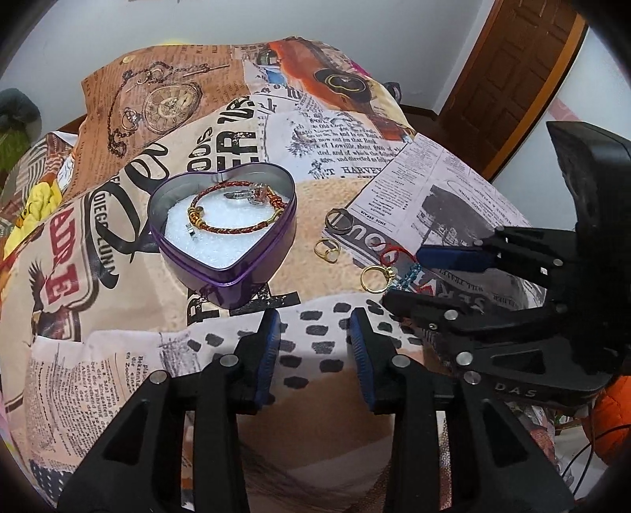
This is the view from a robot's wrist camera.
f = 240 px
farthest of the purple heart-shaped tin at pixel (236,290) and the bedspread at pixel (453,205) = bedspread
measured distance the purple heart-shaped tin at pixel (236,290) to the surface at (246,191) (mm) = 73
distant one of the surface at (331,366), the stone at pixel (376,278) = stone at pixel (376,278)
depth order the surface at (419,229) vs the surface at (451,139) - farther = surface at (451,139)
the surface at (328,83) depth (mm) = 503
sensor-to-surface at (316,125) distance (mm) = 258
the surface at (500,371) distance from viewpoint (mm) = 65
